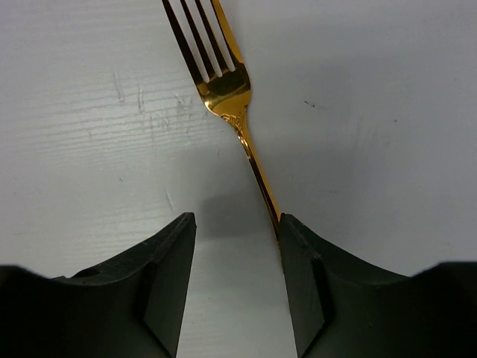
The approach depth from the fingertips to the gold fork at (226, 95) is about 1.8 inches.
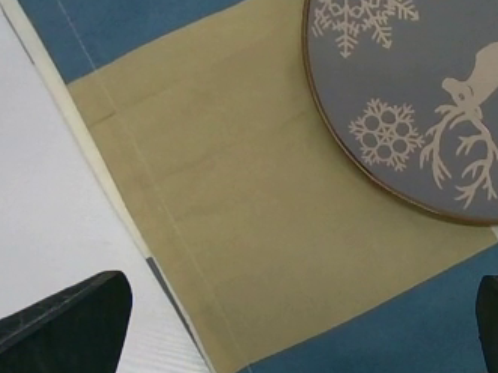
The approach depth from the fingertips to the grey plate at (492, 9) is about 9.0 inches.
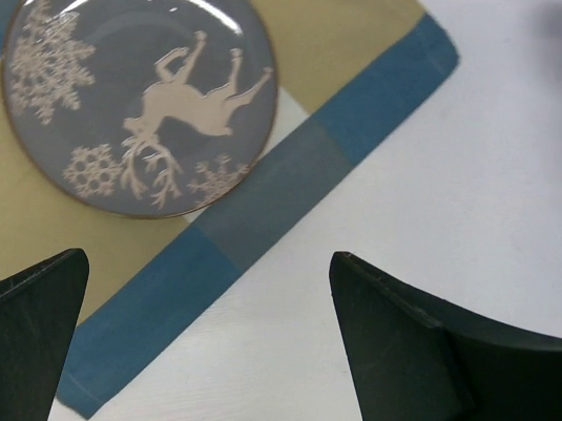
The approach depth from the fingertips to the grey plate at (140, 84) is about 8.1 inches.
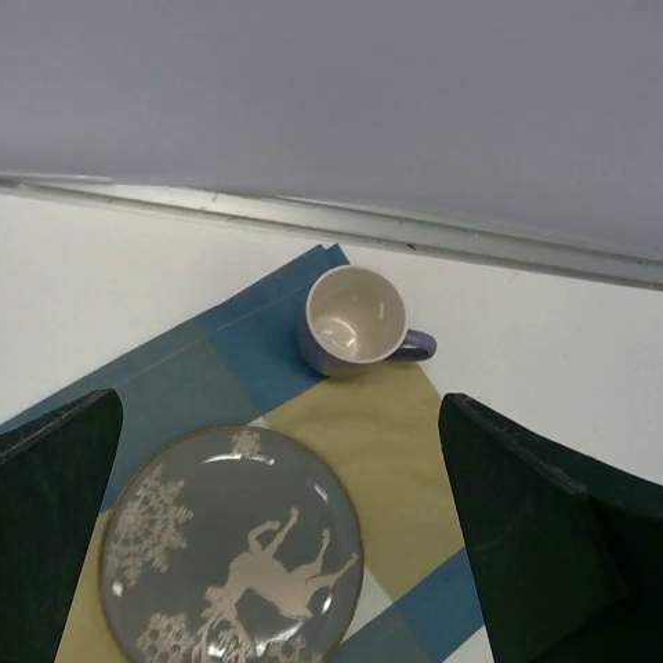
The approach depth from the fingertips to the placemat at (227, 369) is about 8.2 inches.
